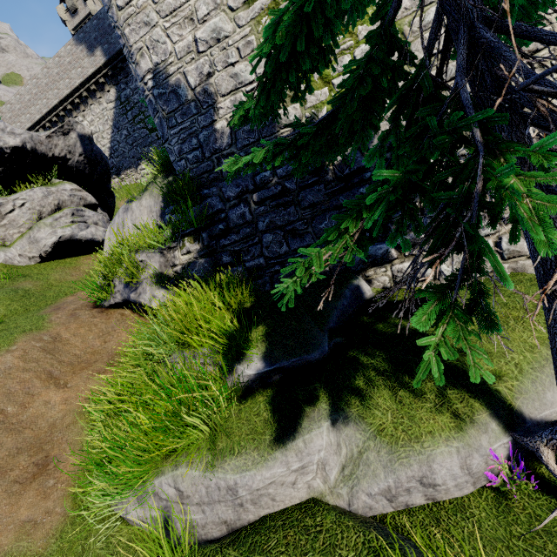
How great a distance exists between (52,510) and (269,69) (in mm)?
5773

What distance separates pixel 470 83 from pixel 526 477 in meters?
3.79

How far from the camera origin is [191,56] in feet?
19.0

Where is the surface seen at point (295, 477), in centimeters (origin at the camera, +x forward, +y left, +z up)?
(312, -19, -223)

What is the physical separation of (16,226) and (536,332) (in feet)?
48.9

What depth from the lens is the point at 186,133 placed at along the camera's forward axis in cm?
637

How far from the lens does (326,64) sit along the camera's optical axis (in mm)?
3158

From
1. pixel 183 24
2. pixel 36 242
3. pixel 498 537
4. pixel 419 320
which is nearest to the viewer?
pixel 419 320

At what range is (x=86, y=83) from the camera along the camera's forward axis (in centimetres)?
2064

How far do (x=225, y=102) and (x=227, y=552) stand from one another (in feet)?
23.6

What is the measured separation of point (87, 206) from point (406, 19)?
13265 millimetres

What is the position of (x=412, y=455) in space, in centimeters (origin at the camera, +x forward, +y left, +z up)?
(289, -139, -184)

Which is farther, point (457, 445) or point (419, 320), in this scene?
point (457, 445)

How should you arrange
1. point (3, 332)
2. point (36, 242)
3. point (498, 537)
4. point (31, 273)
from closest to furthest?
1. point (498, 537)
2. point (3, 332)
3. point (31, 273)
4. point (36, 242)

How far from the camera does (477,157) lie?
1350 millimetres

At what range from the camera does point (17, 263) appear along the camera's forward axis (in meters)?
9.71

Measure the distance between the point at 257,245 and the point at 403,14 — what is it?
4.63 metres

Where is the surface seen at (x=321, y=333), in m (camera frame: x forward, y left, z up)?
(4.20, -0.65, -0.83)

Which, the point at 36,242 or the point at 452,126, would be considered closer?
the point at 452,126

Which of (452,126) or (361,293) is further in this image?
(361,293)

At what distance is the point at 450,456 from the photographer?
2850 mm

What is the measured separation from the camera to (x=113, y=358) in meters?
5.97

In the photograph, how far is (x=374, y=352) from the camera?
12.6 ft
